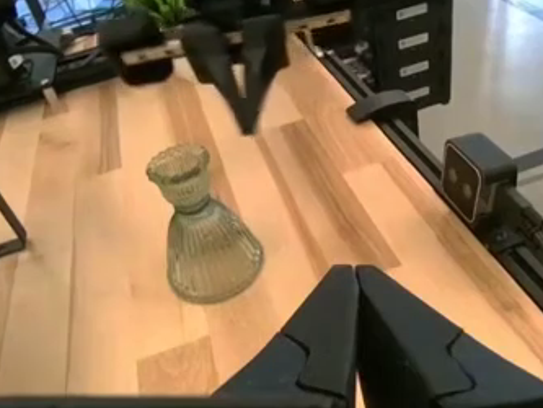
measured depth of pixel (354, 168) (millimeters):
476
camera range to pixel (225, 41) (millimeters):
391
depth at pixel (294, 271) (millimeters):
391
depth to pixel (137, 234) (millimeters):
466
